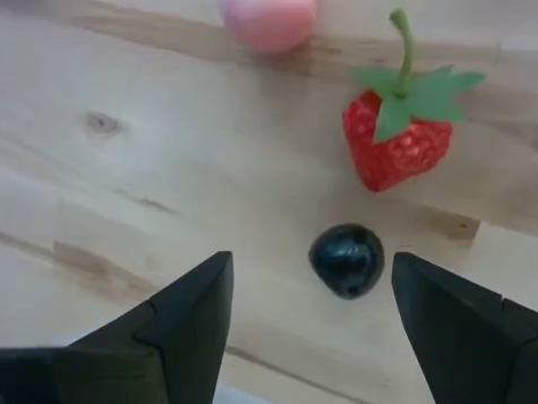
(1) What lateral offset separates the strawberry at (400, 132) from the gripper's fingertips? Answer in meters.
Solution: Right by 0.019 meters.
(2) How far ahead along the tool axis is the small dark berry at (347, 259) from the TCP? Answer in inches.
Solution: 0.6 inches.
